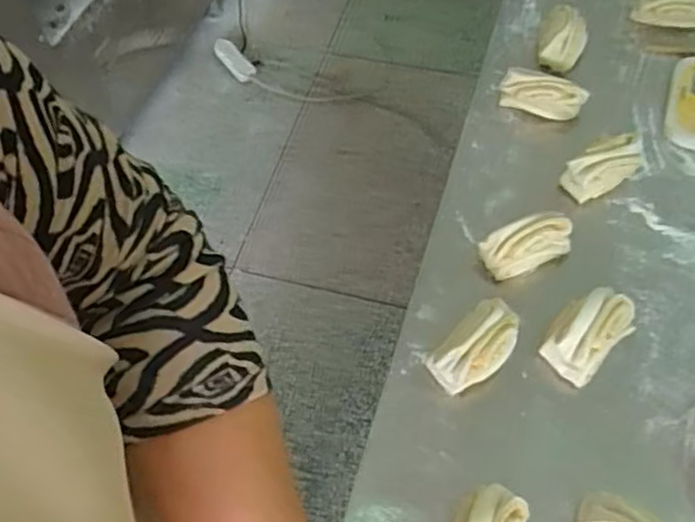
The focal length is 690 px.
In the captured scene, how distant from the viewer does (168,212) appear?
14.46 inches

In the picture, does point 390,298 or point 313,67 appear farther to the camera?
point 313,67

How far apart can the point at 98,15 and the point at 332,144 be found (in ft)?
2.07

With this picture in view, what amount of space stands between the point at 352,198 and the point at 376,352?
0.42 metres

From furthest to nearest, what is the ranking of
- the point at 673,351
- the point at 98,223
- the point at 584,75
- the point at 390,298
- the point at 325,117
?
1. the point at 325,117
2. the point at 390,298
3. the point at 584,75
4. the point at 673,351
5. the point at 98,223

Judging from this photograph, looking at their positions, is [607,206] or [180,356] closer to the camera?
[180,356]

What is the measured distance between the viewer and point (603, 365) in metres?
0.64

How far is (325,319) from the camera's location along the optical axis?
1539mm

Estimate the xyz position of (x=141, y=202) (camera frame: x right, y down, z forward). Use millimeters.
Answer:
(-102, -29, 343)

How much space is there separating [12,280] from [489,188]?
2.093ft

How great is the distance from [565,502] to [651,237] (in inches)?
11.77

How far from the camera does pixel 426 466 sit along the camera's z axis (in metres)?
0.59

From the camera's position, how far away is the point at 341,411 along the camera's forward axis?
55.84 inches

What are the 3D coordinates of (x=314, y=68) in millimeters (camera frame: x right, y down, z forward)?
(-93, -540, 1952)

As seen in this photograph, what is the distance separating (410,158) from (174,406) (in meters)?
1.49

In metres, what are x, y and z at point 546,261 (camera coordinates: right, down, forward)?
(0.199, 0.000, 0.694)

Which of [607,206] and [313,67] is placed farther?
[313,67]

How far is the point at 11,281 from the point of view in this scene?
191mm

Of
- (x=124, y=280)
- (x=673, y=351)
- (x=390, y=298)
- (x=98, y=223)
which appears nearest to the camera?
(x=98, y=223)

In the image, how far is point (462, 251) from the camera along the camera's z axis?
2.378 feet

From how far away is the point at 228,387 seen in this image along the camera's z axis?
1.178ft

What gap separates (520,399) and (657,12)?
1.855 ft

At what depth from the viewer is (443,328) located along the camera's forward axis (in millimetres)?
667
